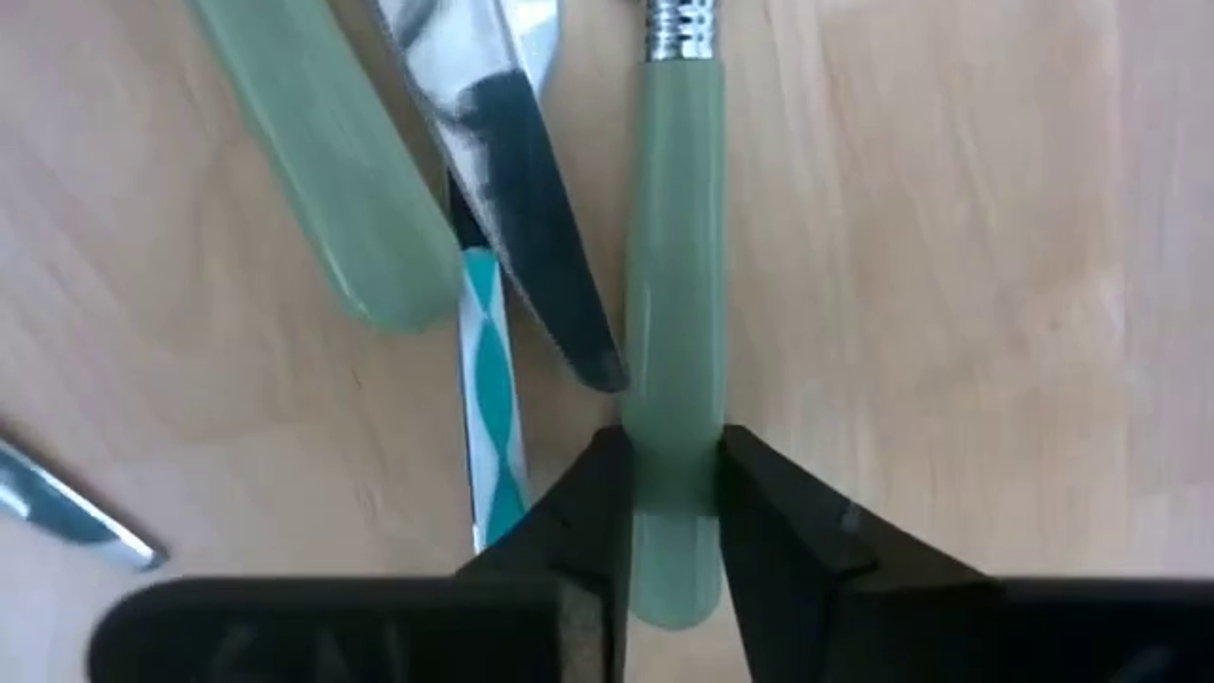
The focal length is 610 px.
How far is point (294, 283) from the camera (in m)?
0.080
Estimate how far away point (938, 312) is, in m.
0.085
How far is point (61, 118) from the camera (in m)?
0.074
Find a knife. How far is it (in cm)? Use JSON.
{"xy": [448, 36], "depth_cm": 6.9}
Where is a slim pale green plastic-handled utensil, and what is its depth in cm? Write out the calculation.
Location: (368, 215)
Edge pixels: (281, 177), (389, 120)
Span in the image = √((389 − 281)² + (177 − 120)²) = 122 px
Actual span ≈ 1.4 cm
Depth = focal length × actual span / span in the image = 610 × 1.4 / 122 = 7.0 cm
